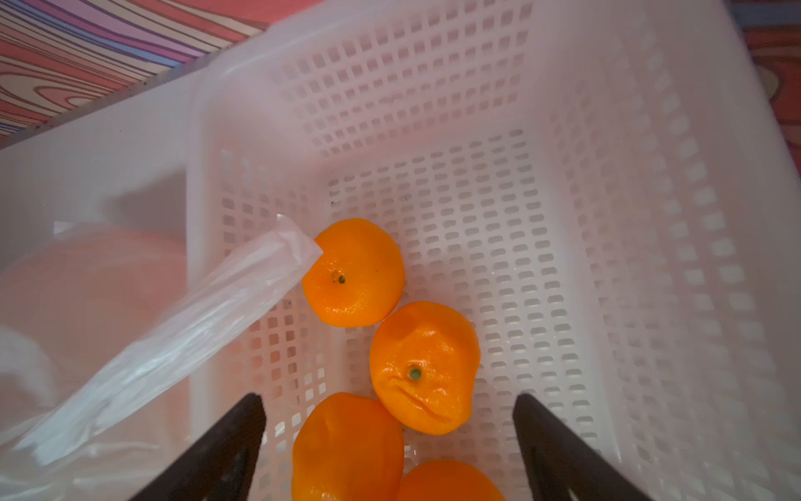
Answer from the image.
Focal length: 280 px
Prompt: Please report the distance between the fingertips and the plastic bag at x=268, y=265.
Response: 70 mm.

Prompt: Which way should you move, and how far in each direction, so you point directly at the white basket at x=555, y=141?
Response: Right 124 mm, up 62 mm.

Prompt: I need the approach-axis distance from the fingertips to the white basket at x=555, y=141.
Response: 159 mm.

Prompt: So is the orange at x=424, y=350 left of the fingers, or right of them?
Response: Right.

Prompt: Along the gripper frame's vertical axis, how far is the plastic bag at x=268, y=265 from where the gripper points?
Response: Up 31 mm.

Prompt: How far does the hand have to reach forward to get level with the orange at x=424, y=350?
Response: 64 mm.

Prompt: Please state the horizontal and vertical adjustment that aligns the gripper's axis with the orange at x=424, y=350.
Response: Right 21 mm, down 39 mm.

